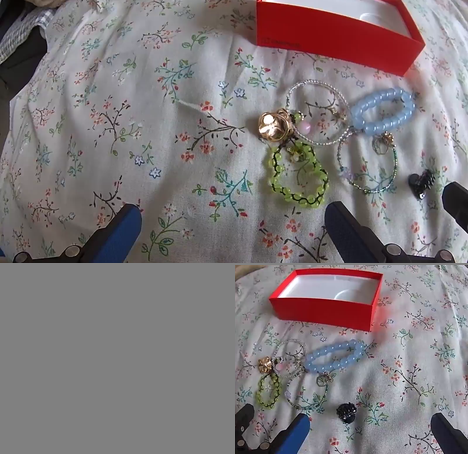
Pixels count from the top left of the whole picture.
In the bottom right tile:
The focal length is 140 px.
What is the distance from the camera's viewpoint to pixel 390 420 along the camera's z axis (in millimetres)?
156

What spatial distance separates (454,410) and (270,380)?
272mm

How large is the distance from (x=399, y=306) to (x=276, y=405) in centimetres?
26.2

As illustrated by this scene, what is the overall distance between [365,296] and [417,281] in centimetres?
16.6

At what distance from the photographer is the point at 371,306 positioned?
0.589 feet

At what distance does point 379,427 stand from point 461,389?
13.5 cm

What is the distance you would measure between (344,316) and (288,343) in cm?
10.3

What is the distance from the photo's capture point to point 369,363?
7.69 inches

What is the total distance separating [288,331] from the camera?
0.238 meters

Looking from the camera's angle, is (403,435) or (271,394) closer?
(403,435)

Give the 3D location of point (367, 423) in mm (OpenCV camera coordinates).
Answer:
(17, 76, 158)

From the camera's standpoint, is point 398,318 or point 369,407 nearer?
point 369,407

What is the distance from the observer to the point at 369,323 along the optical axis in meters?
0.211

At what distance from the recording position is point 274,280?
1.089 ft

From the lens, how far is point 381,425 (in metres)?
0.154

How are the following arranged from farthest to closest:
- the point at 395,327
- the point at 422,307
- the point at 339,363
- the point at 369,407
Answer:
1. the point at 422,307
2. the point at 395,327
3. the point at 339,363
4. the point at 369,407

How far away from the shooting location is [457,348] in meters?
0.195

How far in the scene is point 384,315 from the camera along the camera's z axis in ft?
0.774

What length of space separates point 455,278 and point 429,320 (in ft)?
0.738

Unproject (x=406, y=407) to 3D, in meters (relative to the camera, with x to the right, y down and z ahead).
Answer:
(0.067, 0.059, 0.161)

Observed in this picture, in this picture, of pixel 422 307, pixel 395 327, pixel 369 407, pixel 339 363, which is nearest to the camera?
pixel 369 407

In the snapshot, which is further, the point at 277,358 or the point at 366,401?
the point at 277,358

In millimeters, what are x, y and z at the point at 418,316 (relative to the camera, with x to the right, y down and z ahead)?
(119, -81, 233)
